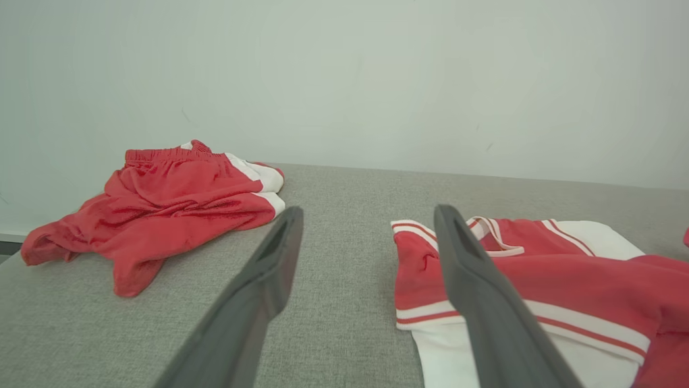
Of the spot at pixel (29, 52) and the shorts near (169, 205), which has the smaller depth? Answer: The shorts near (169, 205)
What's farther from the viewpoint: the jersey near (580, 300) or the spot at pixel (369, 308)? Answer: The spot at pixel (369, 308)
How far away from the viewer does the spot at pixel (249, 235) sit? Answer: About 311 millimetres
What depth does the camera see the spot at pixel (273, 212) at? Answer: About 327 millimetres
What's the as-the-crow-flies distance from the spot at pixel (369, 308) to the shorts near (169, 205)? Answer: About 207 millimetres
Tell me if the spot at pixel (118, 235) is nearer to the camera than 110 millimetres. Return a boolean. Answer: False
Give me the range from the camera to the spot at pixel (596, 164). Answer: About 624 millimetres
